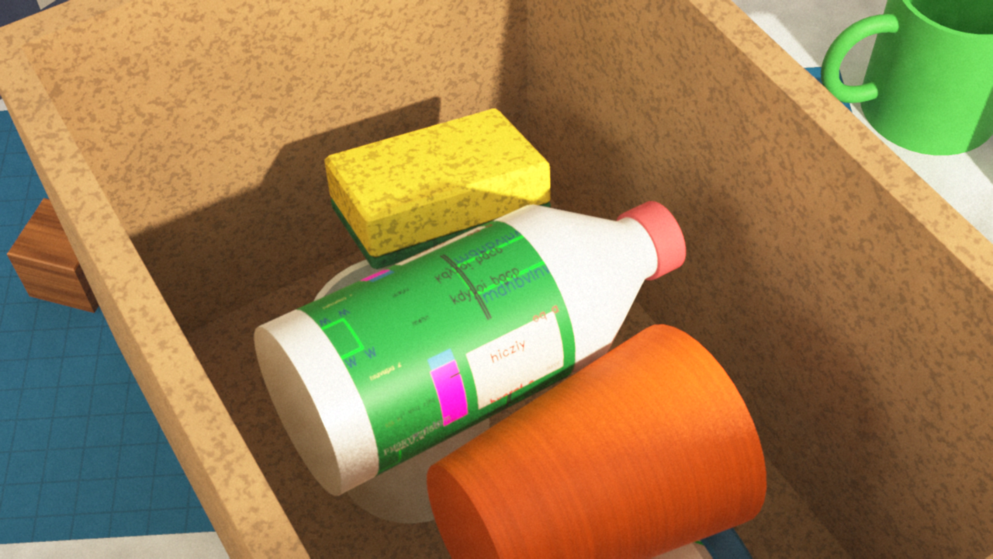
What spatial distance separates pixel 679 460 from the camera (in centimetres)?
45.6

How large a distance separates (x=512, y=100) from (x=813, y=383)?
23.2cm

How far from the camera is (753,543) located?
1.982 ft

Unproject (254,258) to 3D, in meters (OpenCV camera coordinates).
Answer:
(-0.125, -0.011, 0.666)

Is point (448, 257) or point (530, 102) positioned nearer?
point (448, 257)

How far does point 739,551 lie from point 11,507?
0.351 meters

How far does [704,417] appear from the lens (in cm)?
46.0

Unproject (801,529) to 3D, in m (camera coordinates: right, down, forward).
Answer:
(0.144, 0.118, 0.608)

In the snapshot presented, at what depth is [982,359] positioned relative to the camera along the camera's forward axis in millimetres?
443

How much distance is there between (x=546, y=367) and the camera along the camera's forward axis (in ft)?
1.579

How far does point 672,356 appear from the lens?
47.4 centimetres

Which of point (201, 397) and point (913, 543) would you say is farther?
point (913, 543)

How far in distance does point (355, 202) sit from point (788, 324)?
0.193 metres

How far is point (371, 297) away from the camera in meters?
0.463

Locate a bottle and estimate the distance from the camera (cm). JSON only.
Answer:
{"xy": [456, 334], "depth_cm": 46.0}

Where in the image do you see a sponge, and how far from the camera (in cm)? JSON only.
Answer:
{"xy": [434, 185], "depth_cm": 55.9}

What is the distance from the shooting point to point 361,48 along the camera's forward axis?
1.970 ft

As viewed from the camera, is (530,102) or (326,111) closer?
(326,111)

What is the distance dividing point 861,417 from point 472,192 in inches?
7.42
